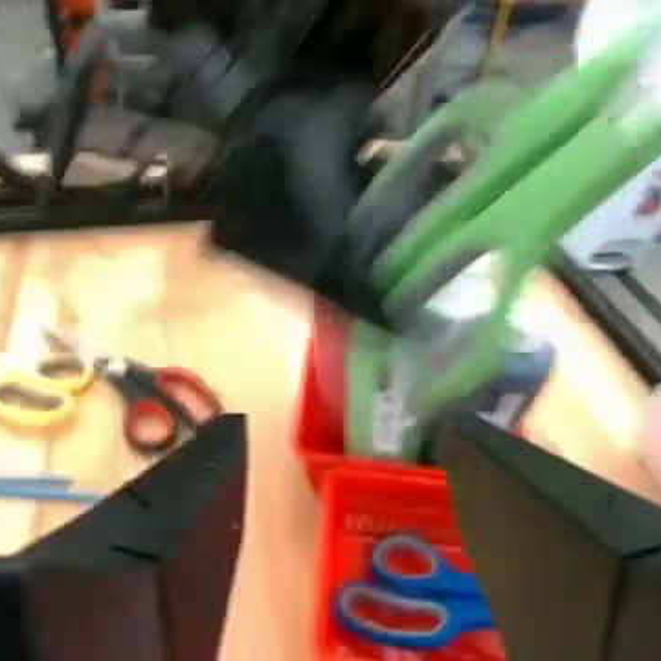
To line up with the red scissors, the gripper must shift left.
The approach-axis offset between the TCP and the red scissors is 31.3 centimetres.
